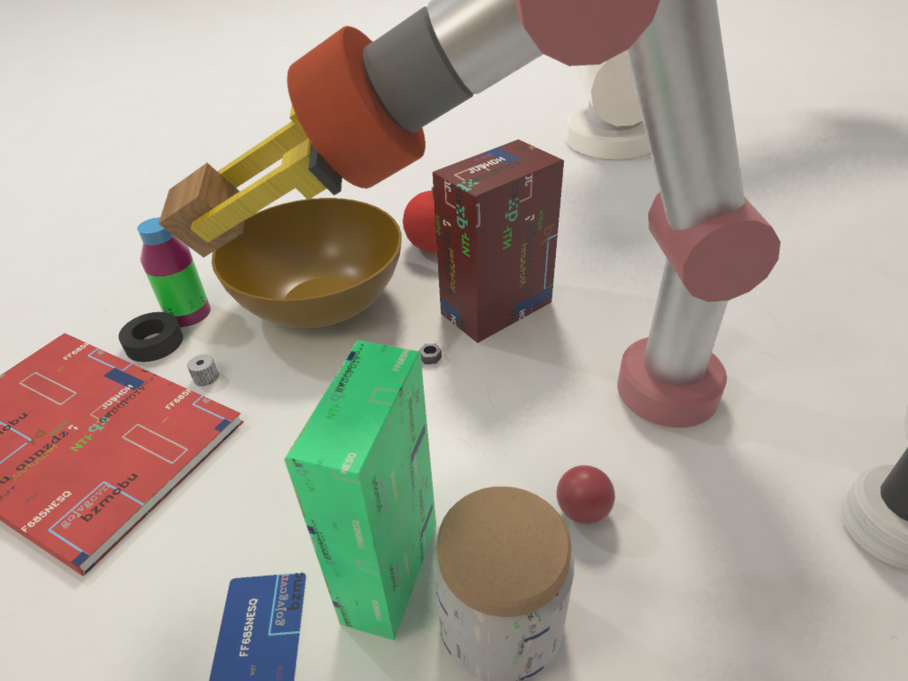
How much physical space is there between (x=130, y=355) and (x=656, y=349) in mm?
499

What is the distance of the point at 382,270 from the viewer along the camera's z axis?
1.976ft

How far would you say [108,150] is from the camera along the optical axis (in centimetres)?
101.3

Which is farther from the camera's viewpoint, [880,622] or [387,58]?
[880,622]

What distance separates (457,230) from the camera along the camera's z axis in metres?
0.567

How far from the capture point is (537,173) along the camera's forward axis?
1.820 feet

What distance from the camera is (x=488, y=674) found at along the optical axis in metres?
0.378

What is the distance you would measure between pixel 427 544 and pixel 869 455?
14.39 inches

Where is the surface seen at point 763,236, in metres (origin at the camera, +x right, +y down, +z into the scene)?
(0.208, -0.070, 0.421)

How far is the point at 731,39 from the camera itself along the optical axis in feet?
4.386

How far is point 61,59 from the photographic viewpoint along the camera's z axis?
1.385 m

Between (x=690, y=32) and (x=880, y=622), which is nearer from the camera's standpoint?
(x=690, y=32)

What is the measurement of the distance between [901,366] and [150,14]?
72.74 inches

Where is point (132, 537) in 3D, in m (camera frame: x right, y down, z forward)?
(-0.244, 0.150, 0.476)

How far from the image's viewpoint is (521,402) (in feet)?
1.863

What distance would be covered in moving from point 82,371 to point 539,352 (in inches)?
17.32

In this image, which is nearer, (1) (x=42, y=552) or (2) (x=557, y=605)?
(2) (x=557, y=605)
